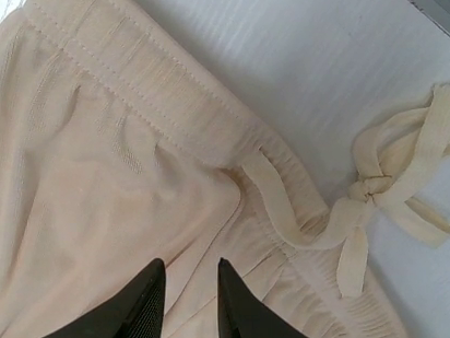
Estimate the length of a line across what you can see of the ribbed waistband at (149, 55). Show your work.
Actual span ~ 3.5 cm
Edges: (115, 93), (169, 35)
Apparent span = sqrt((169 - 115)**2 + (93 - 35)**2) = 79 px
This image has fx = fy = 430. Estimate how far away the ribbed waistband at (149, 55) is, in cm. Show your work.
Distance from the camera = focal length * actual span / apparent span = 430 * 3.5 / 79 = 19.1 cm
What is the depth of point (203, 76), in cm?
18.9
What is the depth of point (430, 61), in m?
0.19
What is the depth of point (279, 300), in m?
0.26
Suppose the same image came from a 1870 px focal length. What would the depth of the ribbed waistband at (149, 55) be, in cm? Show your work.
Distance from the camera = focal length * actual span / apparent span = 1870 * 3.5 / 79 = 82.8 cm
